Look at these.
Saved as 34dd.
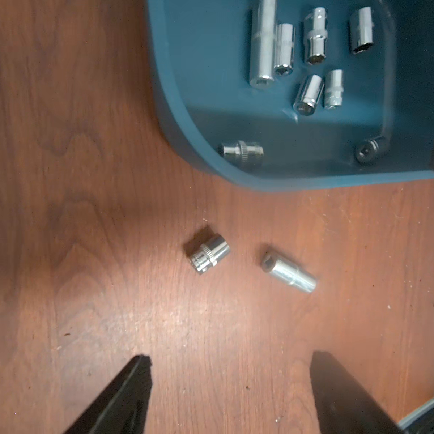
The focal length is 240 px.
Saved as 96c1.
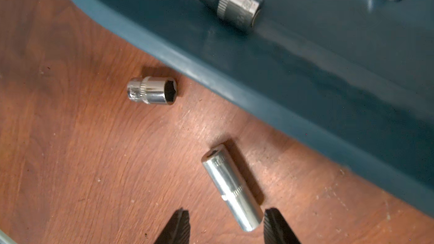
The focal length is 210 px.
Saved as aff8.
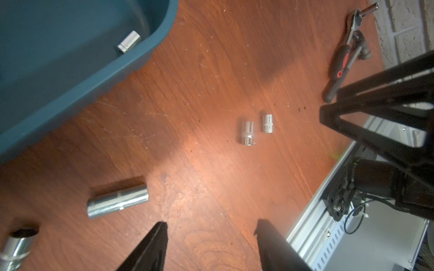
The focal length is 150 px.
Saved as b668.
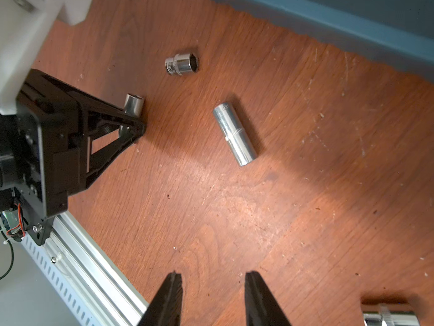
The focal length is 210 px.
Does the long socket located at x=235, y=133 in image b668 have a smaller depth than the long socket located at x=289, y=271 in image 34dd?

Yes

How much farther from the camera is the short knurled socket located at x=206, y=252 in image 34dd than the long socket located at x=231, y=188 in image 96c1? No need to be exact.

4 centimetres

